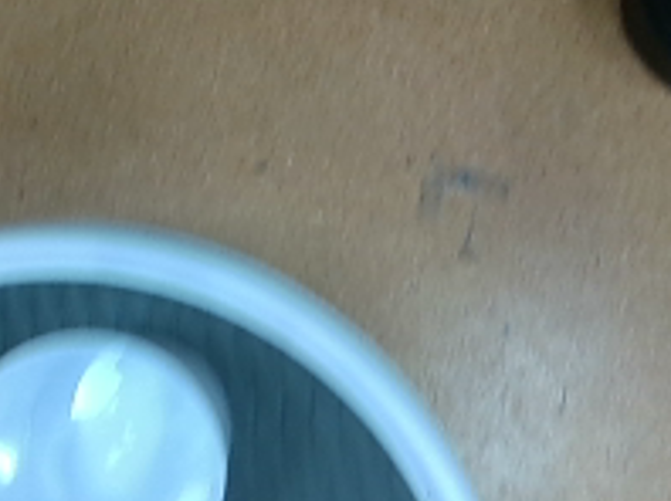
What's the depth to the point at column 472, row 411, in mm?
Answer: 526 millimetres
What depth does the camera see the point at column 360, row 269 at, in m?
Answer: 0.528 metres
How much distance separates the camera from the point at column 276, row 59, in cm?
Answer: 53.5 centimetres
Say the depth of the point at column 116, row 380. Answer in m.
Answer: 0.267 metres
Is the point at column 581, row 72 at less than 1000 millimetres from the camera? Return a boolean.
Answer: true
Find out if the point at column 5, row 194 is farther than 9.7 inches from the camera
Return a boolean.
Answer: true
